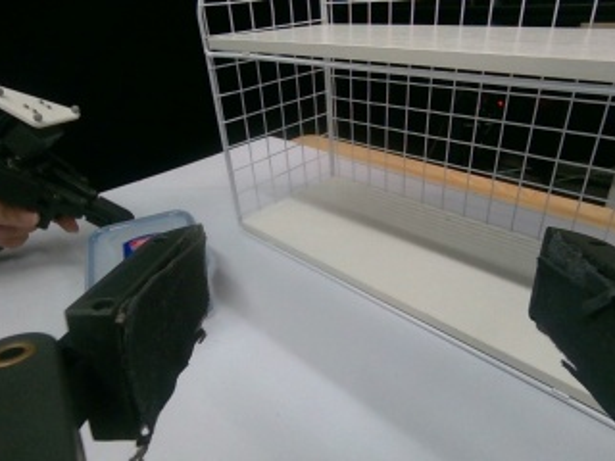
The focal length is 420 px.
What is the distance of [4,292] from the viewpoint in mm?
408

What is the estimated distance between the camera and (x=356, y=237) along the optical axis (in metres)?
0.42

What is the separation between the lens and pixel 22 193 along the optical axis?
0.38m

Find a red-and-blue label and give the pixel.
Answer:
[127,246]

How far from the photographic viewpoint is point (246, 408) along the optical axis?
0.27 m

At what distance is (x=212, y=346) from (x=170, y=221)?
0.14 metres

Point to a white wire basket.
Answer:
(498, 145)

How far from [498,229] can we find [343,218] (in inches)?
6.25

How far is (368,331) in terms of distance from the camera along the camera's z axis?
32.2 centimetres

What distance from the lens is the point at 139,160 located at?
910mm

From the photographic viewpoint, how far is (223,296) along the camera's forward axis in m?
0.38

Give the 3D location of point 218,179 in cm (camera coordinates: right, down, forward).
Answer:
(-12.9, -7.4, 61.2)

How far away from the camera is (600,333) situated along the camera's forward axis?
7.2cm

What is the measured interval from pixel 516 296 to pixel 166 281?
31.1cm

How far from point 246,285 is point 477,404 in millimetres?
216

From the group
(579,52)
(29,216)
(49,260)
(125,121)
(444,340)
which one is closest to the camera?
(579,52)

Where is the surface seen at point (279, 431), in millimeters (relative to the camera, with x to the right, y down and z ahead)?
(-17, 123, 255)

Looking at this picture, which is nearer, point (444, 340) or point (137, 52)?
point (444, 340)

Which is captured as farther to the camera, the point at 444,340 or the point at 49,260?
the point at 49,260
